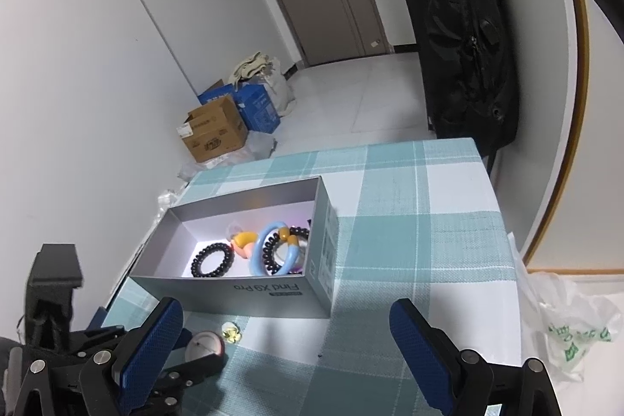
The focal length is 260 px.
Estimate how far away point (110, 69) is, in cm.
79.4
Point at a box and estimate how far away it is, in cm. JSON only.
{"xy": [191, 227], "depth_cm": 29.8}
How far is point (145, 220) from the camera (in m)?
1.057
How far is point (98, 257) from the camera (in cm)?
85.6
